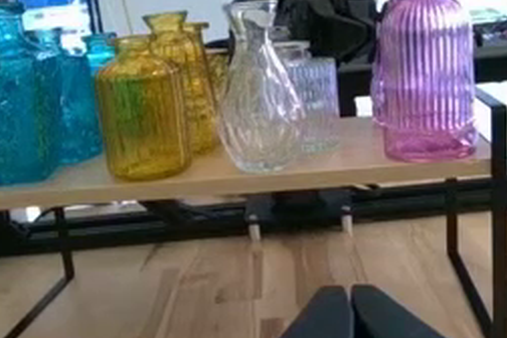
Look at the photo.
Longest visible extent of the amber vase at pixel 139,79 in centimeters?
approx. 10.3 cm
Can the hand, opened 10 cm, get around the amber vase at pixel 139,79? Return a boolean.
true
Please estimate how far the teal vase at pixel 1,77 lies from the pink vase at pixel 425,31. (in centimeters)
approx. 28.9 cm
